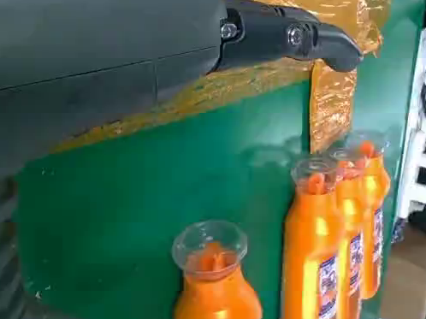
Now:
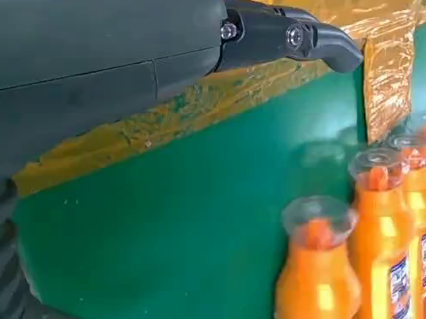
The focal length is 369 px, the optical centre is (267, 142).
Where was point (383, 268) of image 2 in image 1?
[314, 262]
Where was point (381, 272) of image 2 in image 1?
[312, 266]
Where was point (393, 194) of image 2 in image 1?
[327, 198]
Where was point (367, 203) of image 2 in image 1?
[305, 204]
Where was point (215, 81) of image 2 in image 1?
hidden
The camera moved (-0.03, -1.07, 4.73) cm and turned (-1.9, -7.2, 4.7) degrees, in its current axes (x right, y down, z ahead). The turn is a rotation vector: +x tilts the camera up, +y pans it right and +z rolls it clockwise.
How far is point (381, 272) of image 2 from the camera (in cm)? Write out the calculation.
Match in image 1: (312, 266)
Lens distortion: small
Without the rotation = (312, 266) rotated by (1.9, 7.2, -4.7) degrees = (369, 249)
Shift in y = 249 - 272 = -23 px
Pixels from centre = 249 - 142 = 107 px
Depth = (focal length × move down - pixels from centre × move ahead) / shift = (369 × (-1.07) - 107 × 4.73) / (-23) = (-394.83 - 506.11) / (-23) = -900.94 / (-23) = 39.2 cm
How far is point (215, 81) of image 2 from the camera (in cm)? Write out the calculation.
Match in image 1: hidden, so can't triangulate
Depth ≈ 25.2 cm
